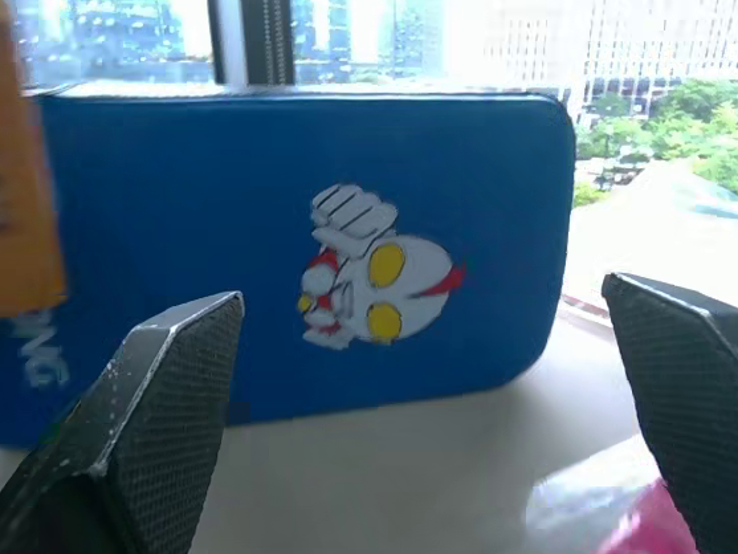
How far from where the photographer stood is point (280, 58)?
2.031 feet

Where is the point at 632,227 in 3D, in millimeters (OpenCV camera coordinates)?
(253, -48, 496)

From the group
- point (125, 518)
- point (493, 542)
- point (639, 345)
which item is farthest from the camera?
point (493, 542)

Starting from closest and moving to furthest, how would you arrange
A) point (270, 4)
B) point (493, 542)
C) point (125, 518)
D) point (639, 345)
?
point (125, 518) → point (639, 345) → point (493, 542) → point (270, 4)

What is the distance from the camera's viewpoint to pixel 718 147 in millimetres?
1071

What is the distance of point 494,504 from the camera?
8.25 inches

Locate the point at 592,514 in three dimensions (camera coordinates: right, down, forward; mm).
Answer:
(88, 93, 203)

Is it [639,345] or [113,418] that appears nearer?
[113,418]

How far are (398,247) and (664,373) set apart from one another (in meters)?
0.154

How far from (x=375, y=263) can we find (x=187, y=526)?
163mm

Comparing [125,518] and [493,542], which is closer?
[125,518]

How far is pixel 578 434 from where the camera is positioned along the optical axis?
24.7cm

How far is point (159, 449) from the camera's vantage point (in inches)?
2.61

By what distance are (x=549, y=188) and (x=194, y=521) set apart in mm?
211

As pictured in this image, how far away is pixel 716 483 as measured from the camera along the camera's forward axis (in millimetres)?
70

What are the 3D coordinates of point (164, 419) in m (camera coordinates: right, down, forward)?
(-0.026, 0.019, 0.068)

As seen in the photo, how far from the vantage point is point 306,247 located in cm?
21.9

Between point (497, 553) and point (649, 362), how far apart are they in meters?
0.135

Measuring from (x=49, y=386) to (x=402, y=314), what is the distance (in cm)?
14.9

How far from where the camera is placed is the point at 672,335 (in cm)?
7.8

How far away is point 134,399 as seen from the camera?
0.063 meters

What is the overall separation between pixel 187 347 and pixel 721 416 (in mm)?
74

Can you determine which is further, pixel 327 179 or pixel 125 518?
pixel 327 179
